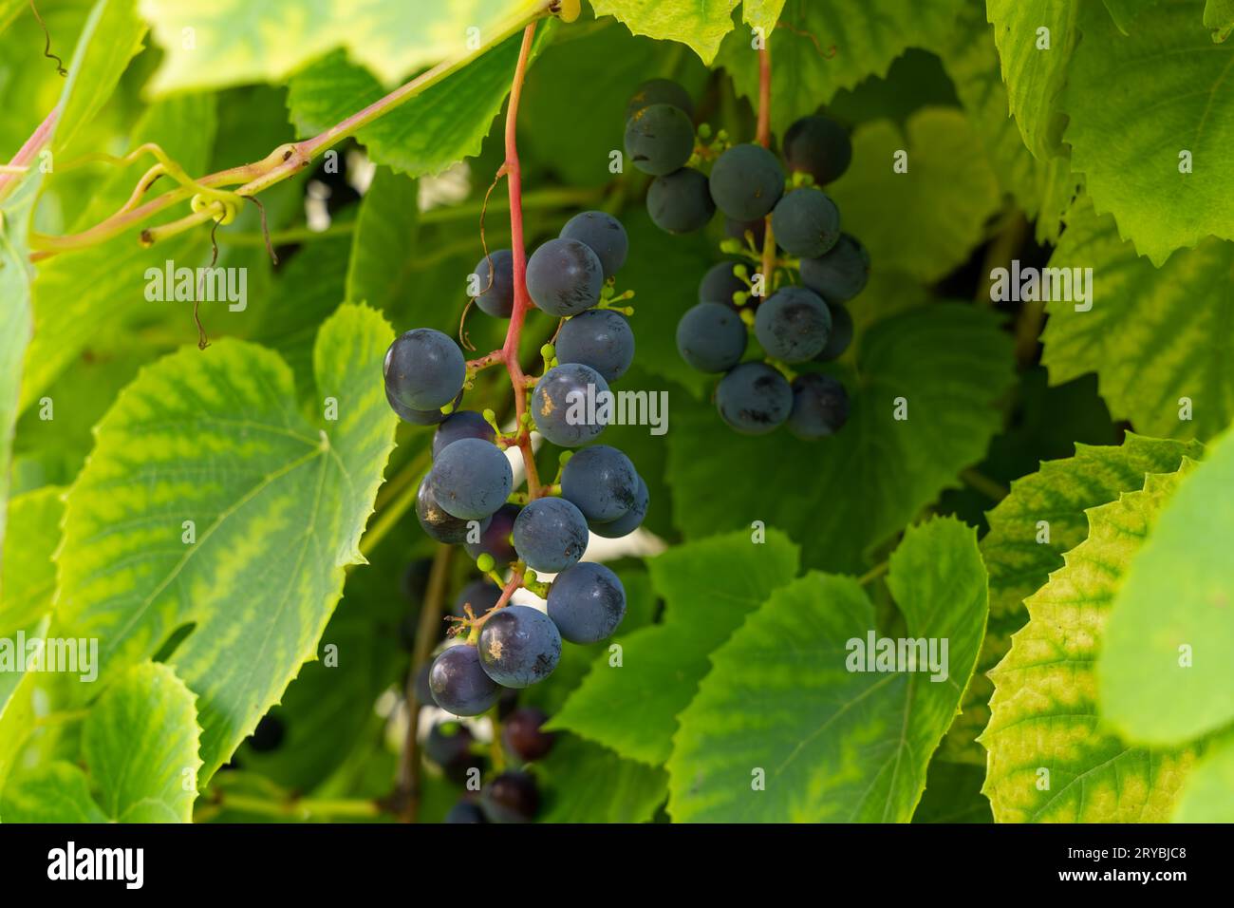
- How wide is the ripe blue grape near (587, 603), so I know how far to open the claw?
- 1.6 centimeters.
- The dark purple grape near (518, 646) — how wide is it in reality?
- 1.5 centimeters.
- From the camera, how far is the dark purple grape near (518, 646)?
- 32.7 centimeters.
